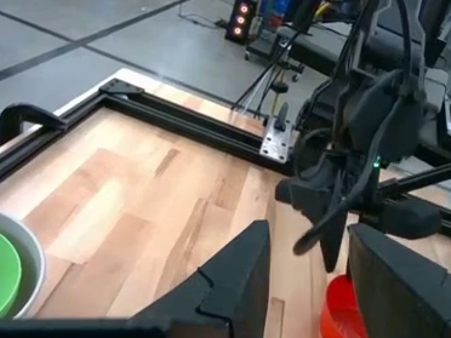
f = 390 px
### Left of the end effector or right of it, where's the red bowl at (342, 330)?
A. right B. left
A.

### To center the gripper's aim on the red bowl, which vertical direction in the camera picture?
A. up B. down
B.

### Ignoring left-right and up-down, how far ahead of the fingers along the approach axis is the red bowl?
A. 416 millimetres B. 265 millimetres
B.

